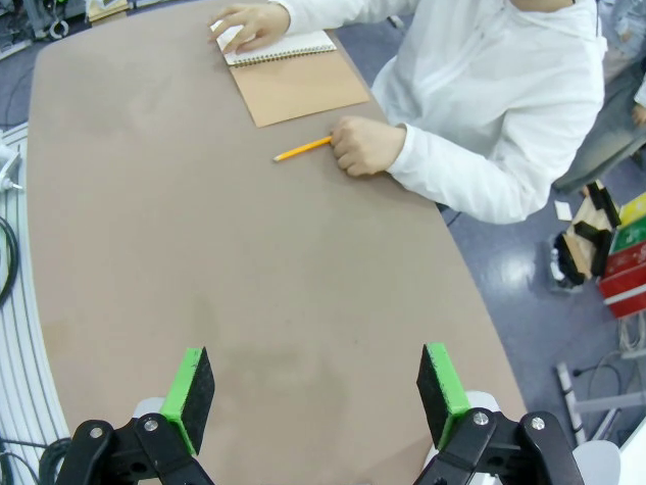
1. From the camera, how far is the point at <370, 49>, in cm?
194.5 centimetres
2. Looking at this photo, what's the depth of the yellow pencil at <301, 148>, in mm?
533 millimetres
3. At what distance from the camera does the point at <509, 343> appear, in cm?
151.5 centimetres
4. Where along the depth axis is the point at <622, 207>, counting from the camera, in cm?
205.9 centimetres
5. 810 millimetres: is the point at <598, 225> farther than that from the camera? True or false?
true
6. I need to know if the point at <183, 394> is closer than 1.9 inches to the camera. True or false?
false
